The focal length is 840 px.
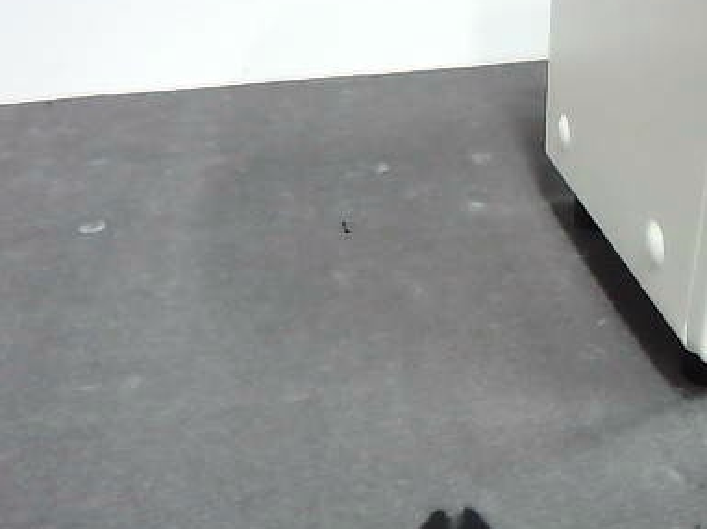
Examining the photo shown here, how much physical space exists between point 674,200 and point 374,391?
0.138m

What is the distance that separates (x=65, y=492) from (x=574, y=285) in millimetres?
236

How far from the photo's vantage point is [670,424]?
0.304 meters

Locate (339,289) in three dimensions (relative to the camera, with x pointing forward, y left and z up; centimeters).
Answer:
(41.5, 0.7, -1.2)

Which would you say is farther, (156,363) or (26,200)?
(26,200)

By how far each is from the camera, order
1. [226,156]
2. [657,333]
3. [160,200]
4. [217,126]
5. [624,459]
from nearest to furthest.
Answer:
[624,459]
[657,333]
[160,200]
[226,156]
[217,126]

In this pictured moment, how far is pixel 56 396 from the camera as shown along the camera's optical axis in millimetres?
360

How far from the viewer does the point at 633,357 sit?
34.2 cm

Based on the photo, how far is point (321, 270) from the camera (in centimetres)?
43.2

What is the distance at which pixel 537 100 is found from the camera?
2.057ft

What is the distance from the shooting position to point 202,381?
35.9cm

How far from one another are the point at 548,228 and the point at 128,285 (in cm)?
21.9

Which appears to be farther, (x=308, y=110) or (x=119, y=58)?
(x=119, y=58)

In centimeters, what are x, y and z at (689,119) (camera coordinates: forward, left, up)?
(27.5, -11.2, 4.9)

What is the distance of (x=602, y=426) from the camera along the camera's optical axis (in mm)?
307

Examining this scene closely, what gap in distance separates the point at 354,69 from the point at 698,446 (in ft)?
1.588

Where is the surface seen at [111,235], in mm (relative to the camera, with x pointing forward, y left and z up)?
(486, 131, 15)

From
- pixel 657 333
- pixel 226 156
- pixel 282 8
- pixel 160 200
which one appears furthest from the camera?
pixel 282 8

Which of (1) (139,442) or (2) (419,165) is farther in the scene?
(2) (419,165)

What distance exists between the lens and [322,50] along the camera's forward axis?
695 mm

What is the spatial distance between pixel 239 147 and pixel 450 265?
0.729 feet

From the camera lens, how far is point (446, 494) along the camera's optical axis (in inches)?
11.25

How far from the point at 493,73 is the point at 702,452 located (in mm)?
462
